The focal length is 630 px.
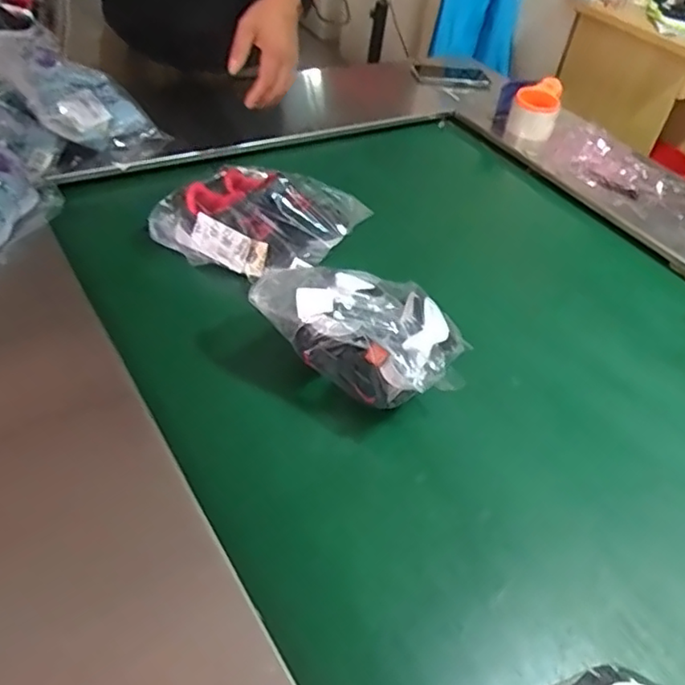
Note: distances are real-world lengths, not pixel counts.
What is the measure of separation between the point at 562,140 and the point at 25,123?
90.9 cm

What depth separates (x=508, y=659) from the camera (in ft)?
1.654

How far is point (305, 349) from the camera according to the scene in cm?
64.8

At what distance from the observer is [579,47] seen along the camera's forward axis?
1950mm

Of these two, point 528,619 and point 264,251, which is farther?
point 264,251

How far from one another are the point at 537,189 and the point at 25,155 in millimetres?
793

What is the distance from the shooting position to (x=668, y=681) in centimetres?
50.6

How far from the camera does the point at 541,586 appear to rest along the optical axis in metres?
0.554

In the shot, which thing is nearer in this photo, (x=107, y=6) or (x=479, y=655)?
(x=479, y=655)

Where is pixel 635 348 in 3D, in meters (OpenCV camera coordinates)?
(0.375, 0.008, 0.792)

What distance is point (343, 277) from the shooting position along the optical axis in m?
0.736

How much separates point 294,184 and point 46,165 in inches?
13.51

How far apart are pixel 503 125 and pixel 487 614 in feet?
3.092

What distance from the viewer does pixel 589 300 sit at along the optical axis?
849mm

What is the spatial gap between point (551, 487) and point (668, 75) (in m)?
1.589

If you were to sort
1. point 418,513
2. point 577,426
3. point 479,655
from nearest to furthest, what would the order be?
point 479,655
point 418,513
point 577,426

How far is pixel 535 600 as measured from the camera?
543mm

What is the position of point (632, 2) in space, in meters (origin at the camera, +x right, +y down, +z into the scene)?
(0.850, -0.995, 1.798)

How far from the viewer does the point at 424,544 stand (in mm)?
572

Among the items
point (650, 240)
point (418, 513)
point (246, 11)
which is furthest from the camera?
point (650, 240)

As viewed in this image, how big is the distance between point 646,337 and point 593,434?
201 millimetres

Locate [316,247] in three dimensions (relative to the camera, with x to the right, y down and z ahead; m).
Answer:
(-0.034, -0.128, 0.852)

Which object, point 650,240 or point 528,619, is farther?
point 650,240
